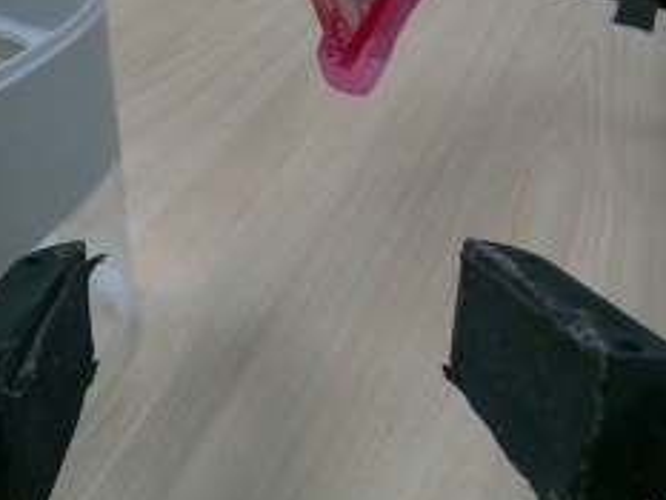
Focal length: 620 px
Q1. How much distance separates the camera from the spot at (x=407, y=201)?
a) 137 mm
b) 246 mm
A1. b

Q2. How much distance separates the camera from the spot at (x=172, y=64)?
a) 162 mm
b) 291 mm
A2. b

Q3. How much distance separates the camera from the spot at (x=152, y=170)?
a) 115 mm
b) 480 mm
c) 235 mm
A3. c

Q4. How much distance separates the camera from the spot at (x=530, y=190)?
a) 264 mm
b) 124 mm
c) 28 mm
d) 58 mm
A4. a

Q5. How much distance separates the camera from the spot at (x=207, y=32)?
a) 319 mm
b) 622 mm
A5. a

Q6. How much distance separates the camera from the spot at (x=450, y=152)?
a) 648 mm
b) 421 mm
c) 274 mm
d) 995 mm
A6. c

